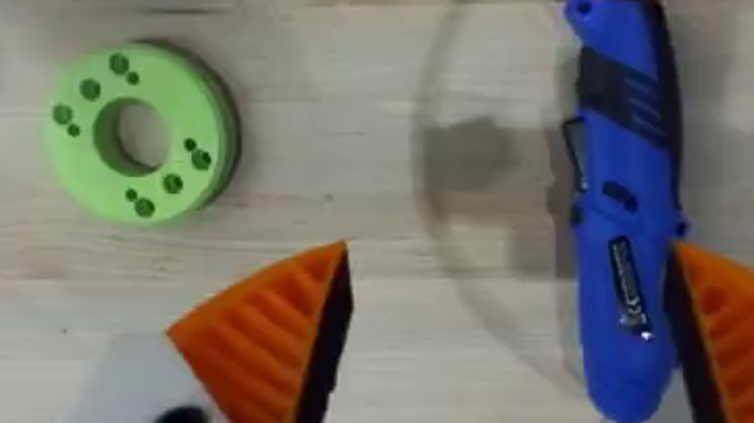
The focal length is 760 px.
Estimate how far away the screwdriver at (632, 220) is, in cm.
34.3
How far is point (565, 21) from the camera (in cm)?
36.4
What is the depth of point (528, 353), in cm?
40.2
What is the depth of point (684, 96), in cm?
36.9
